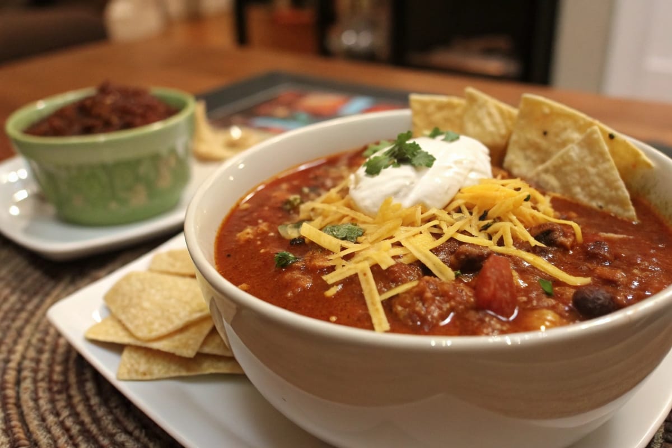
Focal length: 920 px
Operator: The tortilla chip at [560, 134] nearer to the lens than the shredded cheddar cheese? Format: JSON
Robot: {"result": false}
Operator: Check which of the point at [342, 307] and the tortilla chip pile at [542, 145] is farther from the camera. Format: JSON
Robot: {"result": "tortilla chip pile at [542, 145]"}
Operator: the depth at the garnish herb sprig at [399, 155], in mm? Format: JSON
Robot: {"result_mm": 312}
